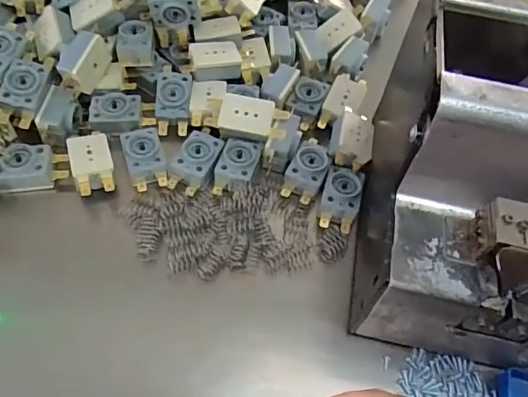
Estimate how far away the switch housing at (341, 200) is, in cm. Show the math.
Edges: (343, 167), (326, 228)
True size ≈ 4.4 cm
Size in pixels = √((343 − 326)² + (228 − 167)²) = 63 px
Focal length ≈ 490 px
Depth = focal length × true size / size in pixels = 490 × 4.4 / 63 = 34.2 cm
